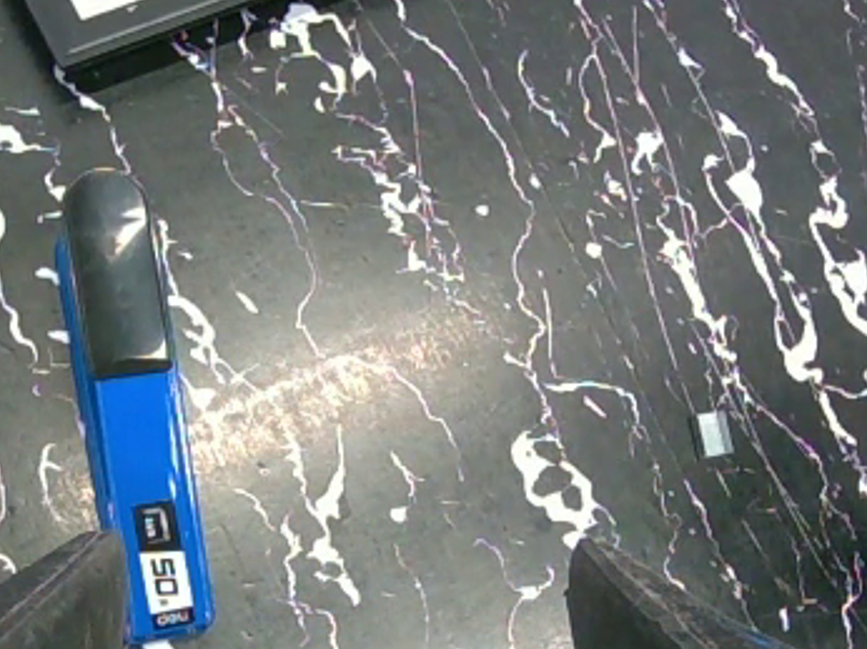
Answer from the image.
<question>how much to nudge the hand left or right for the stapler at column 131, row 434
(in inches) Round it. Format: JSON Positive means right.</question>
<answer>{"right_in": -3}</answer>
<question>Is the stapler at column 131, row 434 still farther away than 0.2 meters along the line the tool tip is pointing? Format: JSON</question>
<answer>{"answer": false}</answer>
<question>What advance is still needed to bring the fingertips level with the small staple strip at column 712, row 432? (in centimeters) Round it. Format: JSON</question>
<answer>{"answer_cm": 18}</answer>
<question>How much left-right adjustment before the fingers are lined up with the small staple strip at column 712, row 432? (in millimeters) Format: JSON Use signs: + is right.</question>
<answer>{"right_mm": 145}</answer>
